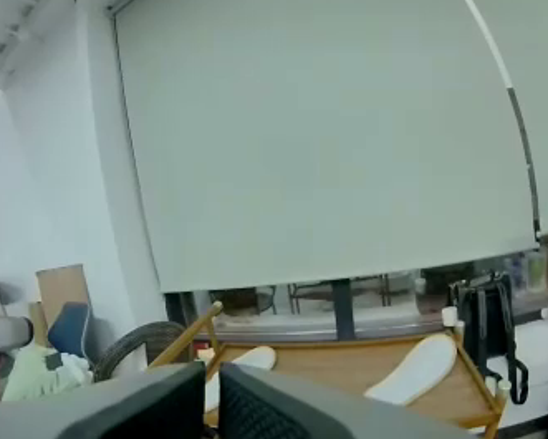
The camera is separated from the spot at [409, 236] by 93.9 centimetres.
From where the picture was taken, the spot at [441, 277] is about 119.4 centimetres away.
Between the spot at [120, 350] and the spot at [156, 214], the nearer to the camera turns out to be the spot at [120, 350].
A string stretched from the spot at [158, 86] to the spot at [409, 236] would measure 136.7 centimetres.
The picture puts the spot at [201, 118] at a depth of 111.5 centimetres.
The spot at [158, 86] appears at a camera distance of 116.3 centimetres.
The depth of the spot at [237, 111] is 107.2 centimetres.
The estimated distance from the spot at [120, 350] to the spot at [237, 111] is 122.2 centimetres.
